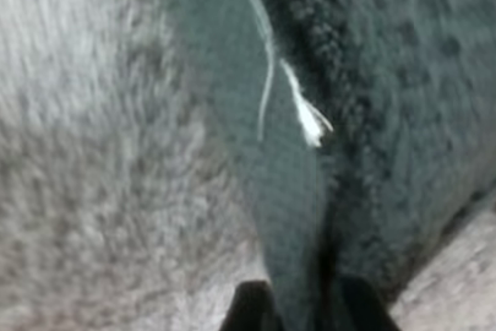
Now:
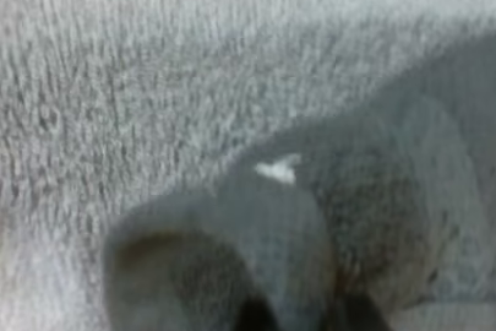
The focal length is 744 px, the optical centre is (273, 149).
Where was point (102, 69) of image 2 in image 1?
out of view
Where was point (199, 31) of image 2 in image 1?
out of view
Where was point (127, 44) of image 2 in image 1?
out of view
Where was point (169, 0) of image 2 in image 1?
out of view
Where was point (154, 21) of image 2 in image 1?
out of view
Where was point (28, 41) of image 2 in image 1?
out of view
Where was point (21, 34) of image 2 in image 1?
out of view
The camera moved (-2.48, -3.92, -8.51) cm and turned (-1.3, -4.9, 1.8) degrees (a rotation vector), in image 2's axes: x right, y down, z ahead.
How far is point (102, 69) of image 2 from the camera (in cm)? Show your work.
Same point in image 1: out of view, so can't triangulate
Depth ~ 18.2 cm
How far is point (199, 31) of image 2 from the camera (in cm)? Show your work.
Same point in image 1: out of view, so can't triangulate
Depth ~ 19.0 cm
